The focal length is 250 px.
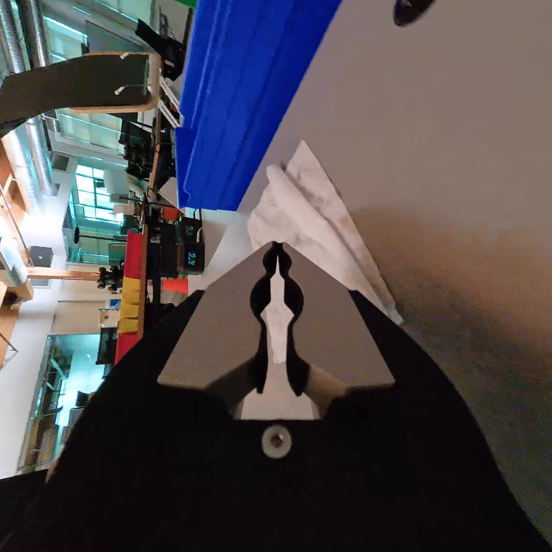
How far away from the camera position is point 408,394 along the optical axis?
0.06 metres

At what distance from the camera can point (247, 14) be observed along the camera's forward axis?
0.638 feet

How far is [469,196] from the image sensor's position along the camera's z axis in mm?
107

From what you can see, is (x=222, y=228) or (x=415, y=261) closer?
(x=415, y=261)

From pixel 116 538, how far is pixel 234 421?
2.3 cm

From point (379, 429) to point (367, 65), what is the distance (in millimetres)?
205

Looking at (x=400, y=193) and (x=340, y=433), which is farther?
(x=400, y=193)

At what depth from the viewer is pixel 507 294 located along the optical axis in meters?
0.10

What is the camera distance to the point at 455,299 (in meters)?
0.11

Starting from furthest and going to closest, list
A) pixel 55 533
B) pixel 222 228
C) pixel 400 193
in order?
pixel 222 228 > pixel 400 193 > pixel 55 533

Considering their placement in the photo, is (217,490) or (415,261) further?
(415,261)

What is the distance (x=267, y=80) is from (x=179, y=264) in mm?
434

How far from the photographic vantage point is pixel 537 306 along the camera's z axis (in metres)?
0.09

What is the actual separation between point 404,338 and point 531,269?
0.192 ft

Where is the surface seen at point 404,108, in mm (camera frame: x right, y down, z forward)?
(72, -94, 135)

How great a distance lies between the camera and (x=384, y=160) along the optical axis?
145 mm

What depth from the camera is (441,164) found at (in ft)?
0.39

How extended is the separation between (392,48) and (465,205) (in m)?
0.11

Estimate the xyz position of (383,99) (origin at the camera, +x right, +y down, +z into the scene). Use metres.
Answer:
(0.065, -0.108, 0.148)

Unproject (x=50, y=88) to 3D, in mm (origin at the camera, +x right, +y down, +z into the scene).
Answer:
(-642, -537, 705)

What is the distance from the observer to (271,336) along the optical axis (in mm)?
249

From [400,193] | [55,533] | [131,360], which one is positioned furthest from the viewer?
[400,193]

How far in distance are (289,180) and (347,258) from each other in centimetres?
10.7
